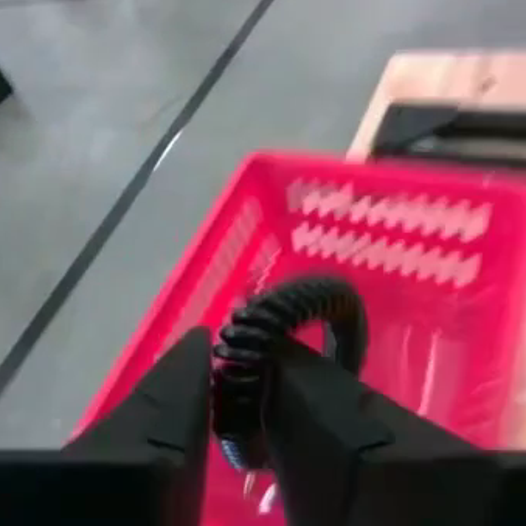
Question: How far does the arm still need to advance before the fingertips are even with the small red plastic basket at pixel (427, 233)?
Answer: The gripper's remaining advance to be level with the small red plastic basket at pixel (427, 233) is 8.4 centimeters.

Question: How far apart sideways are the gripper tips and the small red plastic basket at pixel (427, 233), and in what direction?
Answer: The left/right gap between the gripper fingers and the small red plastic basket at pixel (427, 233) measures 7.9 centimeters to the right.

